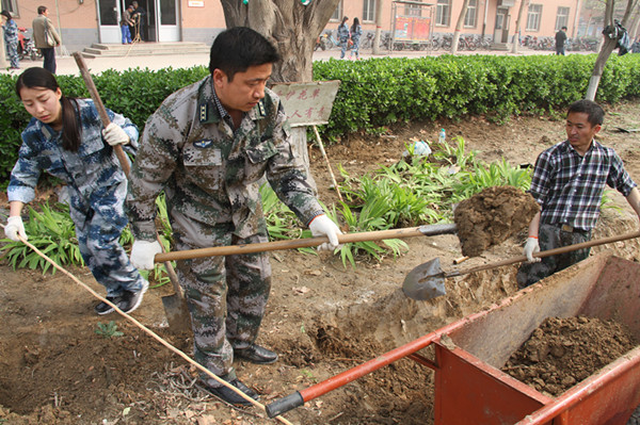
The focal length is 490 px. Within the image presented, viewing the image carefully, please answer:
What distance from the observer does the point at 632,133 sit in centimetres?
945

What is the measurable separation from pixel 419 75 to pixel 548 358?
5.67 meters

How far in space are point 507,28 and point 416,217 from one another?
3213 cm

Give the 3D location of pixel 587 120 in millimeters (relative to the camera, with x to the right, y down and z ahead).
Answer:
(1700, -584, 3102)

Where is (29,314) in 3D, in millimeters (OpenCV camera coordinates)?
(-2031, 716, 3406)

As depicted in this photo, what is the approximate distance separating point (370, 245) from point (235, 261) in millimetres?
1861

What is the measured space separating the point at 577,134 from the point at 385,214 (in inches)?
78.3

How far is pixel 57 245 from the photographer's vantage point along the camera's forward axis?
4059 mm

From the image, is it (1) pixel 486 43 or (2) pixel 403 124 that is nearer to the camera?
(2) pixel 403 124

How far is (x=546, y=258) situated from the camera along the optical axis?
141 inches

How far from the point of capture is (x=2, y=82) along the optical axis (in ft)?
16.8

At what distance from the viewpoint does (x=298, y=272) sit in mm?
4117

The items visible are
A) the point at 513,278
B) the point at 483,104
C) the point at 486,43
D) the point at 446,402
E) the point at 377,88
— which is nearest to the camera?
the point at 446,402

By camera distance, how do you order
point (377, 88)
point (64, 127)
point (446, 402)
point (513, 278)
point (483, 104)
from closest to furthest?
point (446, 402)
point (64, 127)
point (513, 278)
point (377, 88)
point (483, 104)

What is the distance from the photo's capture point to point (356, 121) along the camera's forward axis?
717 centimetres

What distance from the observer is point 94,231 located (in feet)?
10.5

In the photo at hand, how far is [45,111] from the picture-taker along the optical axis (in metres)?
2.82

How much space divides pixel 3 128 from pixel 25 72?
2.72 meters

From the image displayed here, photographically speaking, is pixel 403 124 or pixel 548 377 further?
pixel 403 124

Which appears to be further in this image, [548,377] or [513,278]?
[513,278]

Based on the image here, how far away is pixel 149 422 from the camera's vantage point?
2521 mm

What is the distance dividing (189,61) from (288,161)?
1513 centimetres

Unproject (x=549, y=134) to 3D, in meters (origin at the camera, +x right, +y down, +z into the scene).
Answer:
(4.25, -1.44, 9.02)
